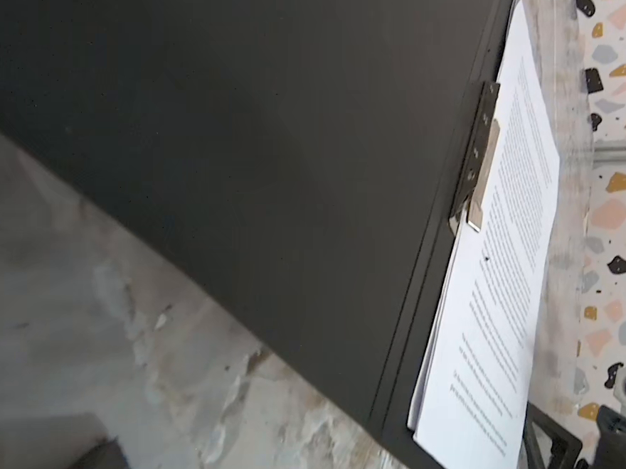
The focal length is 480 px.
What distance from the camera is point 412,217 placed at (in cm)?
19.7

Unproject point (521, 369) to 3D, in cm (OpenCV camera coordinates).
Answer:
(17.0, 10.1, 37.8)

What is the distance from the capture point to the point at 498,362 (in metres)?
0.32

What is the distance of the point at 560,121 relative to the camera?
50.7 centimetres

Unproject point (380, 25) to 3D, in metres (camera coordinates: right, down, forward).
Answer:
(0.025, -0.071, 0.167)

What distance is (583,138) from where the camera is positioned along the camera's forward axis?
0.67 metres

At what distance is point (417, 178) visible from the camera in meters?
0.20

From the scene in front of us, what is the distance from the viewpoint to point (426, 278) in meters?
0.21

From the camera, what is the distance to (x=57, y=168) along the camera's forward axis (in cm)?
8.5

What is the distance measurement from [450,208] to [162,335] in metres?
0.16

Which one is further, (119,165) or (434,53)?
(434,53)

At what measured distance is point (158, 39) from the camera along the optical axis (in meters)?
0.10

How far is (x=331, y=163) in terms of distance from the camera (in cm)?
14.7

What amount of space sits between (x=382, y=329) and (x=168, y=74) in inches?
4.64

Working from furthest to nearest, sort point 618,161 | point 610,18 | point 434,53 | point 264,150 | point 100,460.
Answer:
point 618,161
point 610,18
point 434,53
point 264,150
point 100,460

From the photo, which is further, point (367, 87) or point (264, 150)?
point (367, 87)

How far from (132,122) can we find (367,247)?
94mm

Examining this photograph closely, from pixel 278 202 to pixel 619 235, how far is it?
33.16 inches

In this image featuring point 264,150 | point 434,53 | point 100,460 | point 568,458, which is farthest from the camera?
point 568,458

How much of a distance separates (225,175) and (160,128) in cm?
2.0

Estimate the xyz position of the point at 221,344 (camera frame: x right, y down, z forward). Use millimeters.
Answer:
(-22, 25, 122)

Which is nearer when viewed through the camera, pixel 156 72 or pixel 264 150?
pixel 156 72

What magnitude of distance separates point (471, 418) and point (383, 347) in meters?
0.13
